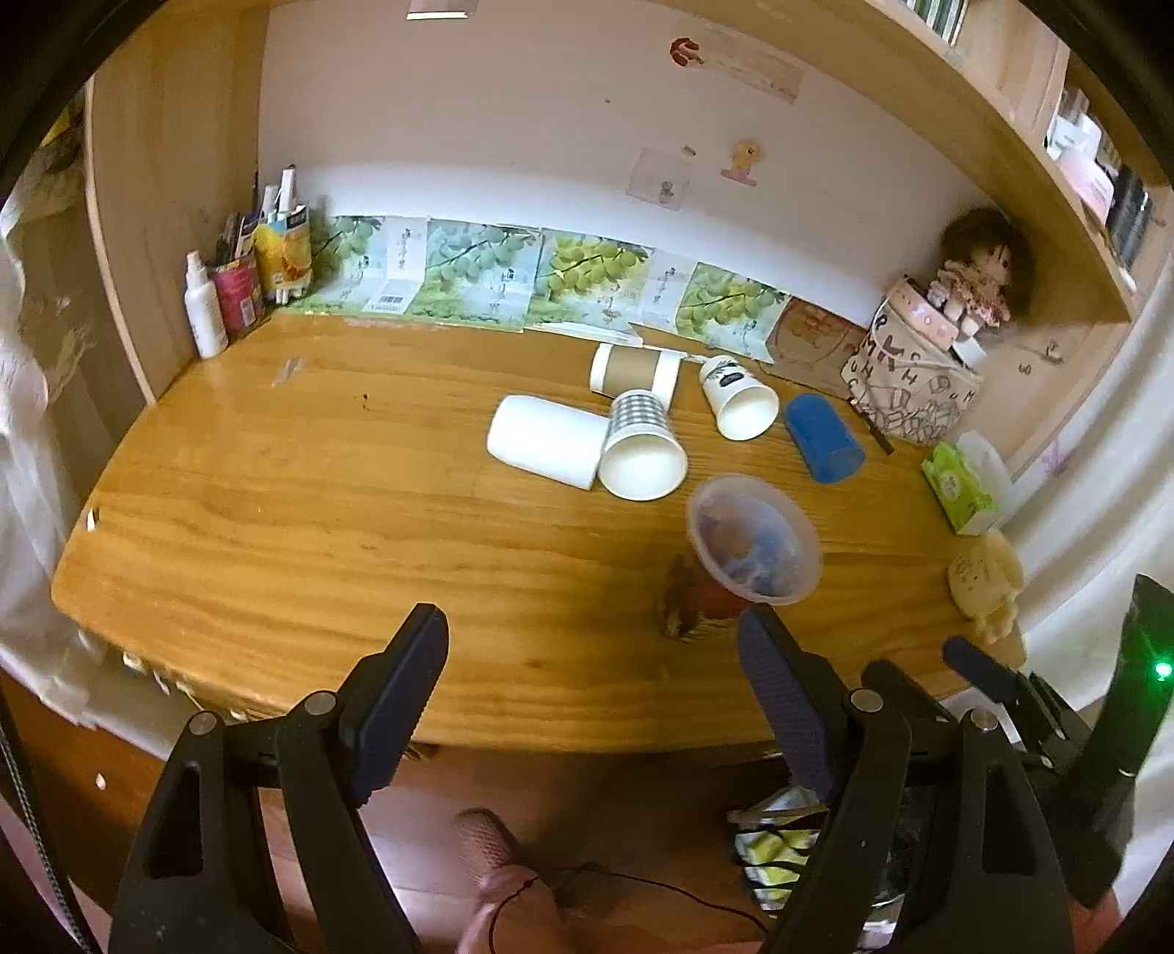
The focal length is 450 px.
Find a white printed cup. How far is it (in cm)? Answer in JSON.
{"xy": [642, 465], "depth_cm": 36.9}
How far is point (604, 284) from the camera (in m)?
0.572
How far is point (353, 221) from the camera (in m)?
0.465
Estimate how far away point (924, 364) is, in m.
0.489
